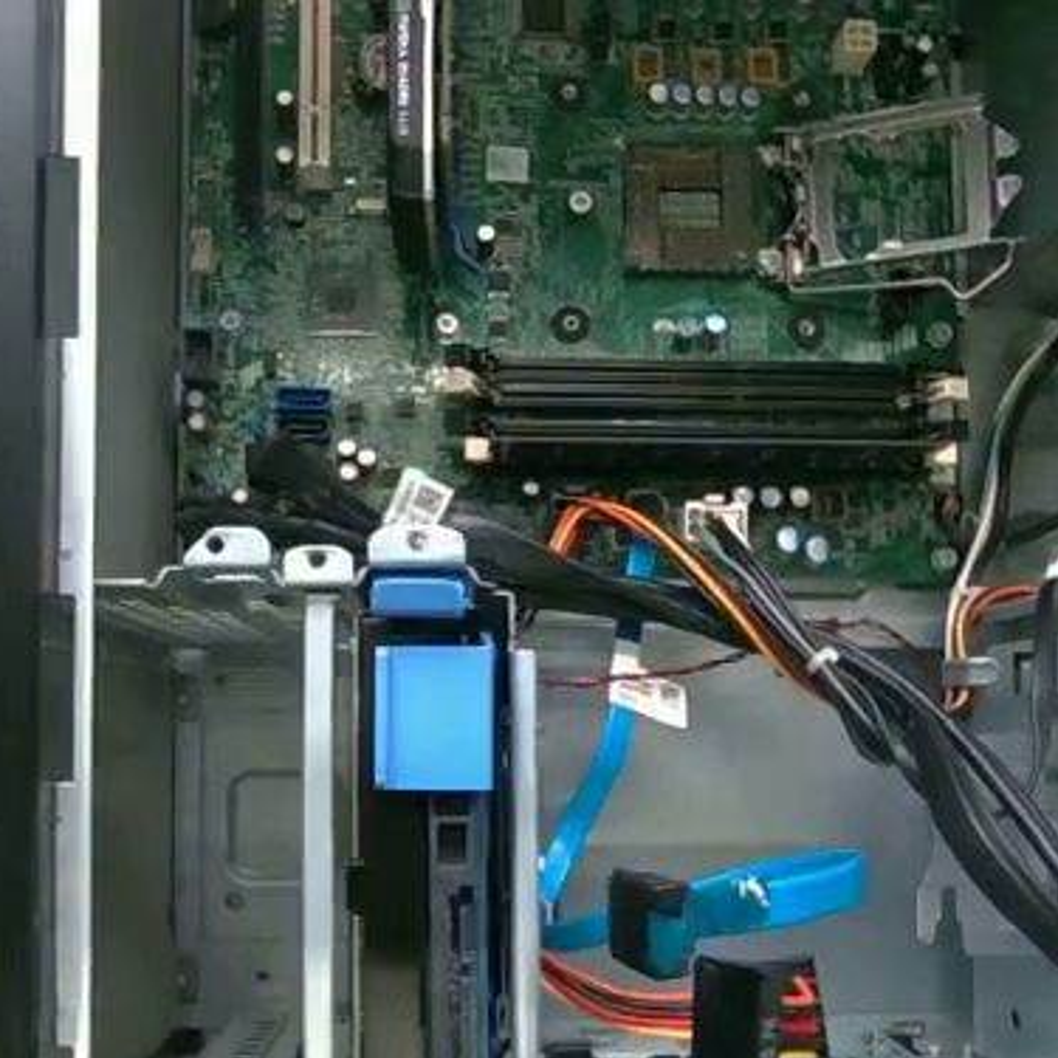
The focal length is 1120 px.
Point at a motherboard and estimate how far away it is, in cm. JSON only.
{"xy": [531, 252], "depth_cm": 35.0}
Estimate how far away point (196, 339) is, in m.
0.337
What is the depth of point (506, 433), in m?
0.335
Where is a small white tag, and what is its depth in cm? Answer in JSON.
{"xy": [424, 492], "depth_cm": 27.0}
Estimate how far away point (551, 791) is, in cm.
35.8
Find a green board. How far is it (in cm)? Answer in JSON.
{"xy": [574, 97], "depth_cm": 35.3}
